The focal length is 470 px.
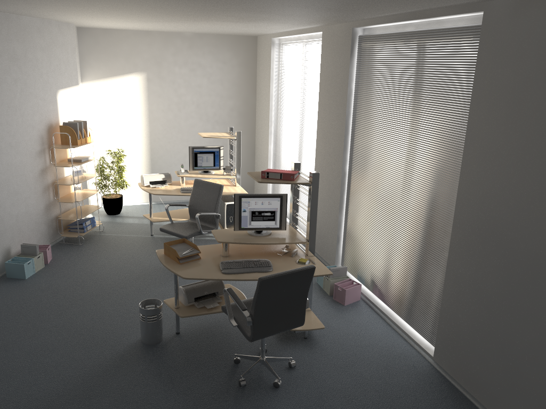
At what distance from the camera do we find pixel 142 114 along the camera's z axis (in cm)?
820

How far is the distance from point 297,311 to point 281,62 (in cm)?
497

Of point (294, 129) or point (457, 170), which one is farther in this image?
point (294, 129)

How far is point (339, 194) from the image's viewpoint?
19.0 feet

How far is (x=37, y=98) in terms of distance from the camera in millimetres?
6096

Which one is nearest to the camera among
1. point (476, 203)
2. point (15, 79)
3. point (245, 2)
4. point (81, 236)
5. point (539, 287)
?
point (539, 287)

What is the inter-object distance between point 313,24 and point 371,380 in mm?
4012

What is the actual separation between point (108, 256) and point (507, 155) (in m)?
4.97

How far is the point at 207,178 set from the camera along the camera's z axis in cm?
889

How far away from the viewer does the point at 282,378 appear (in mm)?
3951

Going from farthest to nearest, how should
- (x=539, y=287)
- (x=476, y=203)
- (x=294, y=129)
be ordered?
(x=294, y=129), (x=476, y=203), (x=539, y=287)

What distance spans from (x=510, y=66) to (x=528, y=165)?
2.26ft

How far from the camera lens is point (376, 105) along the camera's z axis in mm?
4968

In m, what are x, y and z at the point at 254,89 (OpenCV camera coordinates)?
(-0.34, -2.12, 8.71)

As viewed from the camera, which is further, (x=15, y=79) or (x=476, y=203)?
(x=15, y=79)

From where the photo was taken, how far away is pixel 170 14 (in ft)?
16.5

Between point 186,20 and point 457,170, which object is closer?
point 457,170

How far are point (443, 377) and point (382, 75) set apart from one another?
2926 millimetres

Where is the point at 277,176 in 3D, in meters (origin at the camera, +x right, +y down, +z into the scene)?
(0.04, -0.26, 4.45)

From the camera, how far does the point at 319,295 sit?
5402 millimetres

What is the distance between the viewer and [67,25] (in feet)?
21.8

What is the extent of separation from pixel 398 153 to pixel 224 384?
8.78 ft

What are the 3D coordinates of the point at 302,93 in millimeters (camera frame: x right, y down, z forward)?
(428, -1607, 6836)
